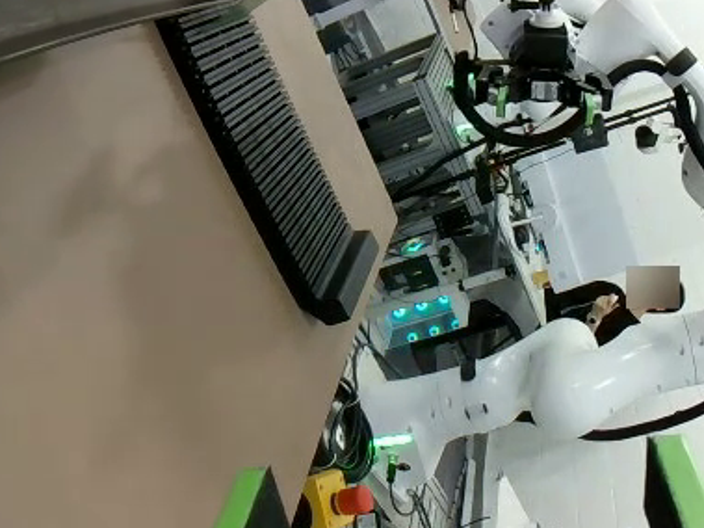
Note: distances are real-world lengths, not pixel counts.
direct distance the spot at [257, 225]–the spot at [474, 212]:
81.3 inches
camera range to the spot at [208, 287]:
23.5 inches
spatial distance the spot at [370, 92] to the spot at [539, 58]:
79.4 inches
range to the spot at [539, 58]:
29.9 inches
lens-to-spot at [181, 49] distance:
24.8 inches
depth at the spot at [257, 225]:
27.7 inches
